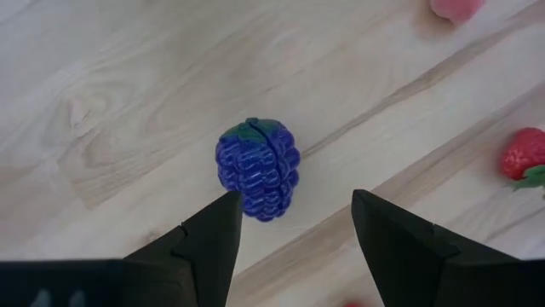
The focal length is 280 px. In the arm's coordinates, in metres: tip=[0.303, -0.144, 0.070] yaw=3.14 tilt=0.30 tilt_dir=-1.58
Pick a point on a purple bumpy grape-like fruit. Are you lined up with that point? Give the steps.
Purple bumpy grape-like fruit: pixel (258, 157)
Going straight down, the gripper lands at: (292, 184)
Error right in the picture: about -0.019 m
Error up in the picture: about 0.016 m
Picture right, in the arm's axes = (cos(yaw), sin(yaw)) = (cos(3.14), sin(3.14)) = (-1.000, 0.002)
Picture up, in the arm's axes = (-sin(yaw), cos(yaw)) = (-0.002, -1.000)
Move = error right * picture right + error up * picture up = -0.019 * (-1.000, 0.002) + 0.016 * (-0.002, -1.000) = (0.019, -0.016) m
New position = tip + move = (0.303, -0.144) + (0.019, -0.016) = (0.322, -0.160) m
Distance to move = sqrt(0.019^2 + (-0.016)^2) = 0.025 m
Lined up (within 0.02 m)? 0.025 >= 0.02, so no
